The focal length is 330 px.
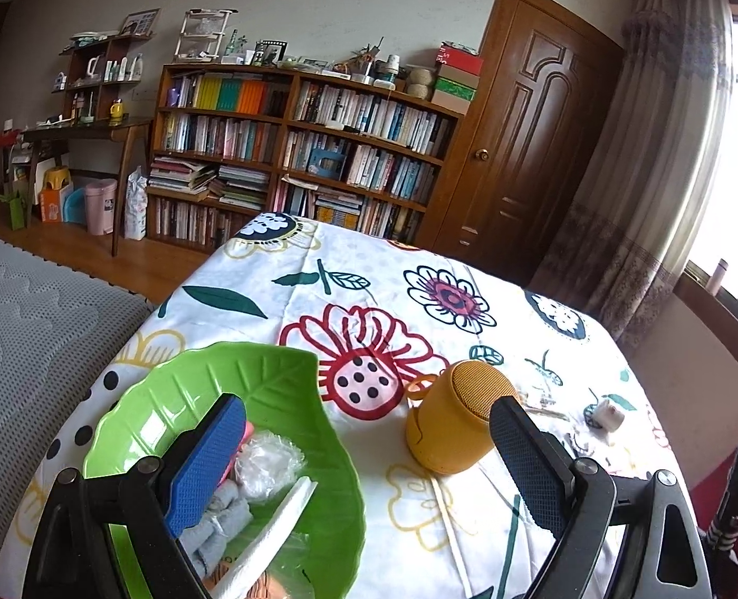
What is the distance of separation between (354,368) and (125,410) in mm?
212

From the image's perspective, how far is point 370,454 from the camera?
0.793 ft

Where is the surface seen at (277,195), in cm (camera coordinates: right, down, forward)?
(-46.7, -53.6, 156.4)

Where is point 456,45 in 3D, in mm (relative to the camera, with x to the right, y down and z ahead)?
(429, -1245, 1183)

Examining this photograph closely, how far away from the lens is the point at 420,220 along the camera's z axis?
1.645 meters

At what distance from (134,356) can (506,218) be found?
192.4cm

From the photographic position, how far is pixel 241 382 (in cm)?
24.3

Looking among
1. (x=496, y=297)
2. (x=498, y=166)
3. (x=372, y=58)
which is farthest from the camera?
(x=498, y=166)

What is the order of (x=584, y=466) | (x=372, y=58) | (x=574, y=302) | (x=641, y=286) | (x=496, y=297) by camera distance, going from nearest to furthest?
(x=584, y=466), (x=496, y=297), (x=641, y=286), (x=372, y=58), (x=574, y=302)

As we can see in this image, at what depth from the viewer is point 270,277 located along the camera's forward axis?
39.8cm

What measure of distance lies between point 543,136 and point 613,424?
176.2 cm

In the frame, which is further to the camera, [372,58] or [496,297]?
[372,58]

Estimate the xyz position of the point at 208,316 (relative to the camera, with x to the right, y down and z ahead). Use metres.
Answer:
(-0.168, 0.017, 0.309)

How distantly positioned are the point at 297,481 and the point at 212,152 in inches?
70.07

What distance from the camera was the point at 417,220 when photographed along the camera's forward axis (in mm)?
1647

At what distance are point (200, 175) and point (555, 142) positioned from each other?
2.028 m

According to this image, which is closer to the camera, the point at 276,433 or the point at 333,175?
the point at 276,433

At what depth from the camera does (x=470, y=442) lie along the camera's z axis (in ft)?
0.674

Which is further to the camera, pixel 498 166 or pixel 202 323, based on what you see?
pixel 498 166

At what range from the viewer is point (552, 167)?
159.6 cm

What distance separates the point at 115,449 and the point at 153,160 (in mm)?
1883

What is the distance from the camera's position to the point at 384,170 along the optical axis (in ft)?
5.044

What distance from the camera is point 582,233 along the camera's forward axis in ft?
4.741
